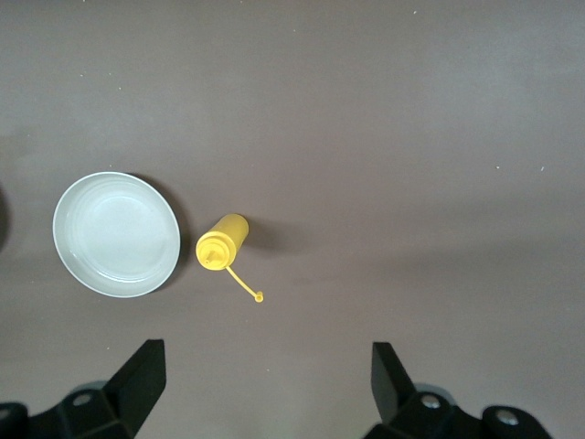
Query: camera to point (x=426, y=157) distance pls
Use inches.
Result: approx. 20.4 inches
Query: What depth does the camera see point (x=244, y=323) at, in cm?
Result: approx. 58.5 centimetres
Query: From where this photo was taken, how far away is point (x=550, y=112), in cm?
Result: approx. 50.1 centimetres
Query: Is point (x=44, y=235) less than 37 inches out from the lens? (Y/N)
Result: Y
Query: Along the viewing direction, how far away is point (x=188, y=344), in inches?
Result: approx. 23.5 inches
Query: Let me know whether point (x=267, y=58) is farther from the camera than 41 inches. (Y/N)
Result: N
